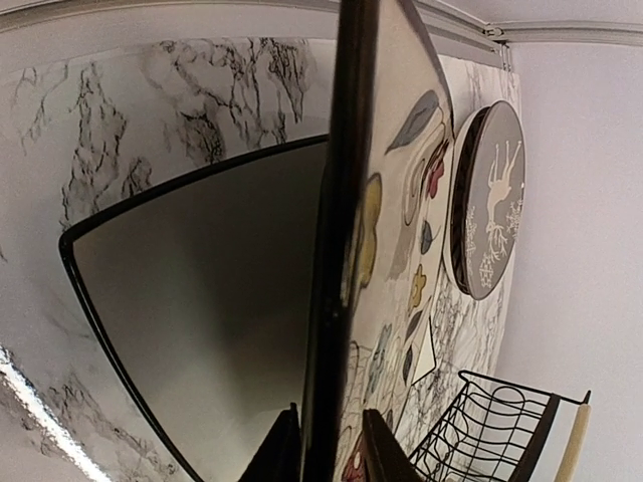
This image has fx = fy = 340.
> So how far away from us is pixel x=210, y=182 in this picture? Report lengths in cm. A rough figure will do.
about 13 centimetres
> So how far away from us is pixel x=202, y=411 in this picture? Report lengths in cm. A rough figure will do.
about 15 centimetres
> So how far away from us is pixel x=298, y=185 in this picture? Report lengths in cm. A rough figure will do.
about 16 centimetres
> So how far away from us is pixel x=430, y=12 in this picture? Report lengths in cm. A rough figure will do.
about 28 centimetres
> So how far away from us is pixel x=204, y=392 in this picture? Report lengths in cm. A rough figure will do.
about 15 centimetres
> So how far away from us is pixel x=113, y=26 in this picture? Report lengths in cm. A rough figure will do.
about 9 centimetres
